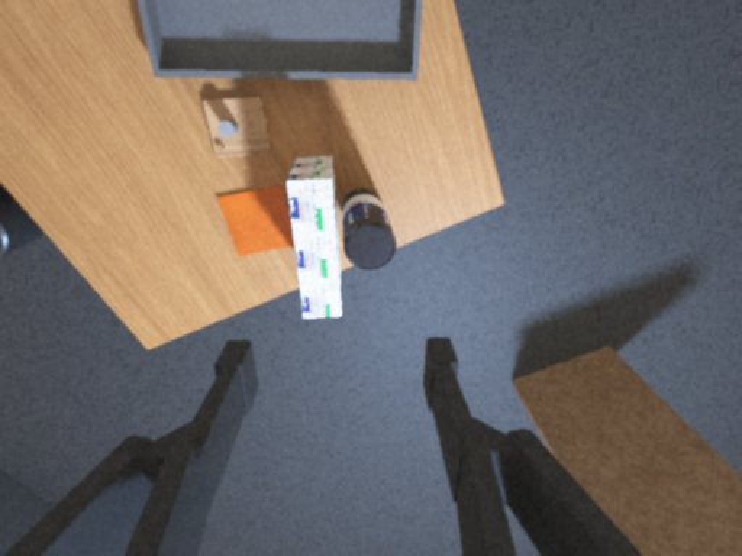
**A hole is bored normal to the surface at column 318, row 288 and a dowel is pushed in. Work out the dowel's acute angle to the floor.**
90 degrees.

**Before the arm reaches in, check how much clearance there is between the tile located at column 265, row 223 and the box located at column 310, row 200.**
11 mm.

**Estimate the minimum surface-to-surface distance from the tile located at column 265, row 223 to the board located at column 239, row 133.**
39 mm.

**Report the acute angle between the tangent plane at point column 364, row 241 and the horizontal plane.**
0 degrees.

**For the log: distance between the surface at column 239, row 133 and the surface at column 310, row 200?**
145 mm.

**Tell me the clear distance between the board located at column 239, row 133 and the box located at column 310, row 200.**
30 mm.

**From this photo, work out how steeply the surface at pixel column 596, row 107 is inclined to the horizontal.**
0 degrees.

